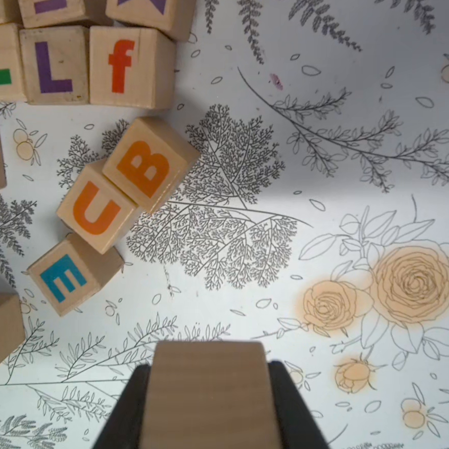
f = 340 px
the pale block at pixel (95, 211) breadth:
3.2 cm
